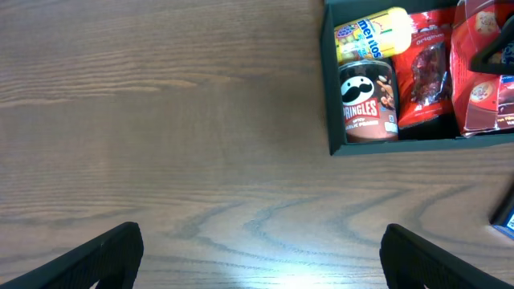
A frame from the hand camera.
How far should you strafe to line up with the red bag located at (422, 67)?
Around 21.2 cm to the right.
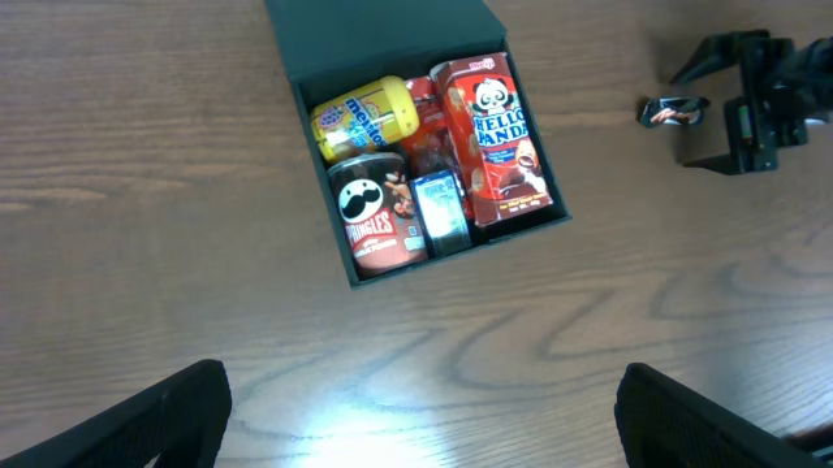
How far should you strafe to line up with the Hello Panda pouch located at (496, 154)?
Around 6.5 cm to the right.
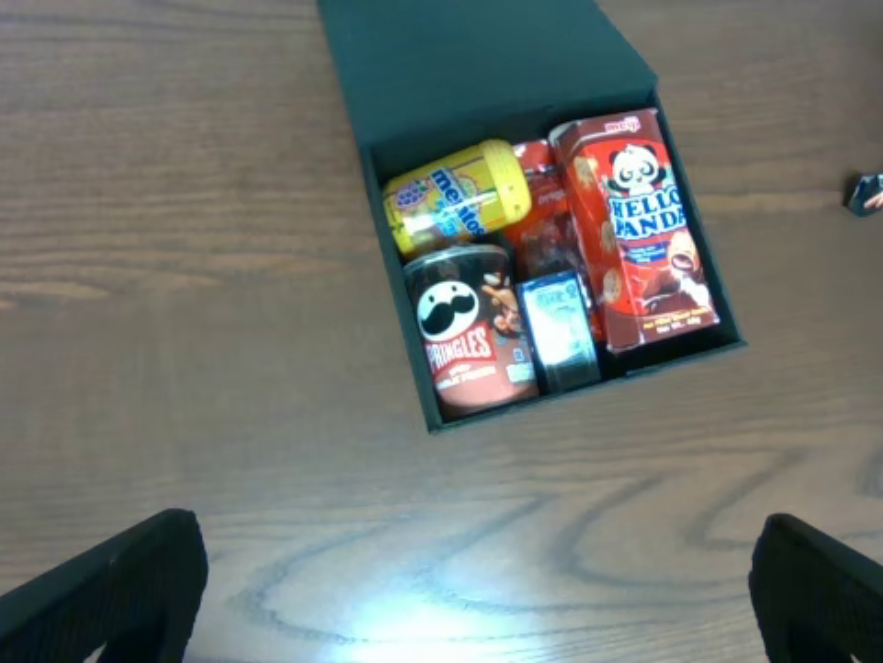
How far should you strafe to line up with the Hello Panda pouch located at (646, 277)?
Around 10.4 cm to the right.
